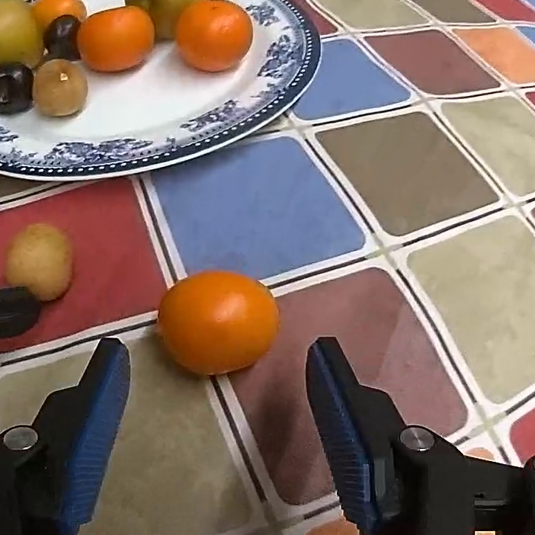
Q1. Quick one: depth of the loose orange (mm)?
A1. 124 mm

Q2. From this photo, how wide is the loose orange (mm)?
A2. 35 mm

